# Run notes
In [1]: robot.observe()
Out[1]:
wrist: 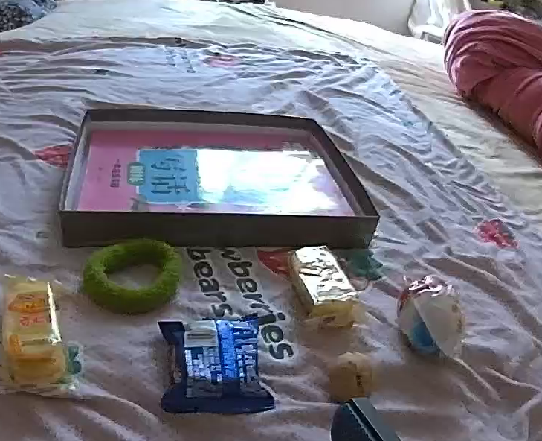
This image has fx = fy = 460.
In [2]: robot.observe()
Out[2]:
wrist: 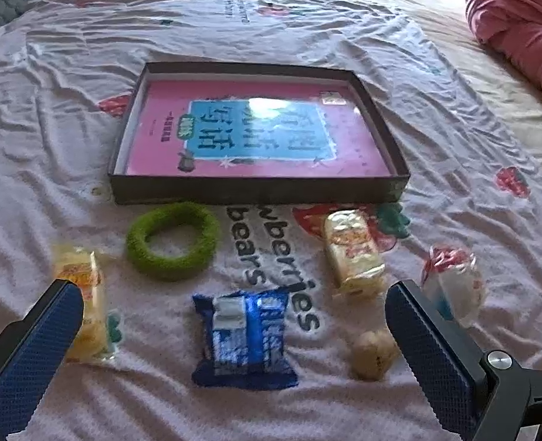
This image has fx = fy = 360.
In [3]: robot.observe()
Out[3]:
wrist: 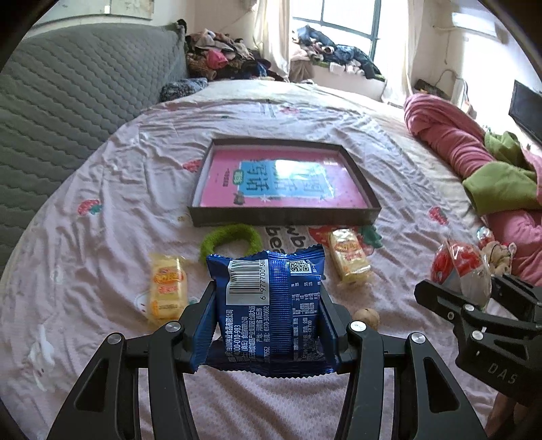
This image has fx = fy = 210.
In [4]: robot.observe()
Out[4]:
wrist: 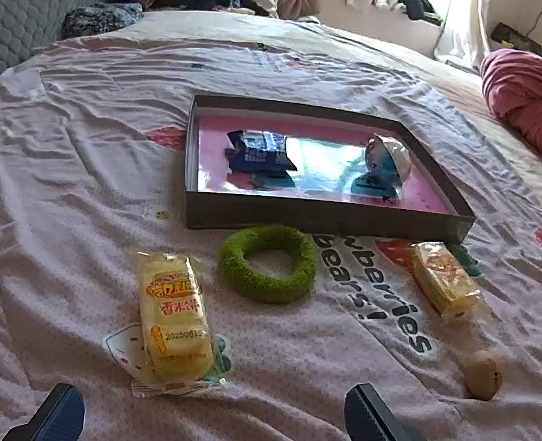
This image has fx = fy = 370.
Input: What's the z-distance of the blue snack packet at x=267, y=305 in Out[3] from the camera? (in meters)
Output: Approximately 0.099m.
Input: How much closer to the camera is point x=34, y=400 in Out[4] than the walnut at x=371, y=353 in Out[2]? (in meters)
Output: 0.070m.
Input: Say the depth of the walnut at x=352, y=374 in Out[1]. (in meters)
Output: Approximately 0.281m.
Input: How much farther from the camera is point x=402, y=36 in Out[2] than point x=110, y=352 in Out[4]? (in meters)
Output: 0.501m.
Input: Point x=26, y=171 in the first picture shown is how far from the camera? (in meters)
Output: Approximately 0.457m.
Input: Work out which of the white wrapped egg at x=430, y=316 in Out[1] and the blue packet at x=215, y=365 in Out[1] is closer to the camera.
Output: The blue packet.
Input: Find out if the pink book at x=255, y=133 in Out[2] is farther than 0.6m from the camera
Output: Nope.
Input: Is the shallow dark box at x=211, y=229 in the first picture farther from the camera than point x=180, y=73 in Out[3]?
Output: Nope.
